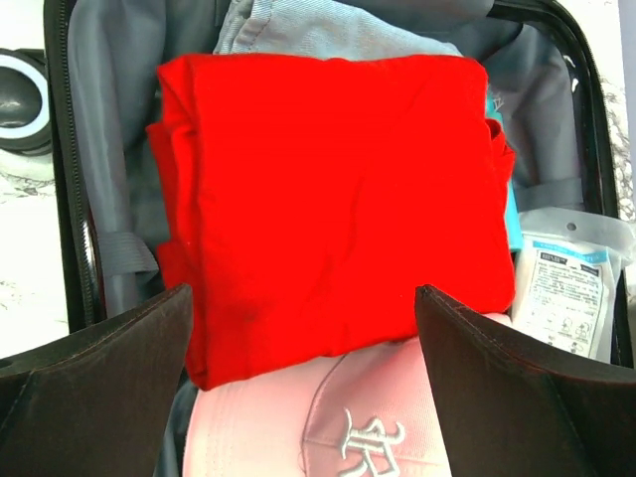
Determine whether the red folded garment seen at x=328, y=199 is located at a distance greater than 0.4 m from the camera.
no
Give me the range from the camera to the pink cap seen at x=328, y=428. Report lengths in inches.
9.9 in
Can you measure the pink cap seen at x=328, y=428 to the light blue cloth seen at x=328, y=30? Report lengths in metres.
0.258 m
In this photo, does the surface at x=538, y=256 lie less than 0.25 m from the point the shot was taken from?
no
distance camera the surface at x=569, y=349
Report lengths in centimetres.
31.2 cm
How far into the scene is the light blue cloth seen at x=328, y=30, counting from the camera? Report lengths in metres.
0.250 m
